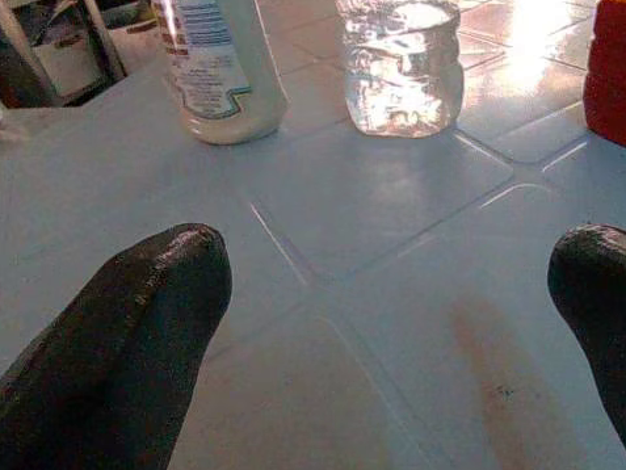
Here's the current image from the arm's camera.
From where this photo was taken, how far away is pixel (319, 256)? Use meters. Close to 0.201m.
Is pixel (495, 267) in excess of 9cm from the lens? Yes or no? Yes
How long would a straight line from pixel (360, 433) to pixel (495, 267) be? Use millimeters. Somewhere around 76mm.
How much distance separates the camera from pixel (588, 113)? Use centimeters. Somewhere near 23.9cm.
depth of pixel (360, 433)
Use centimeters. The camera is 13.7cm from pixel (360, 433).
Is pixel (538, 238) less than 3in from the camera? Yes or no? No
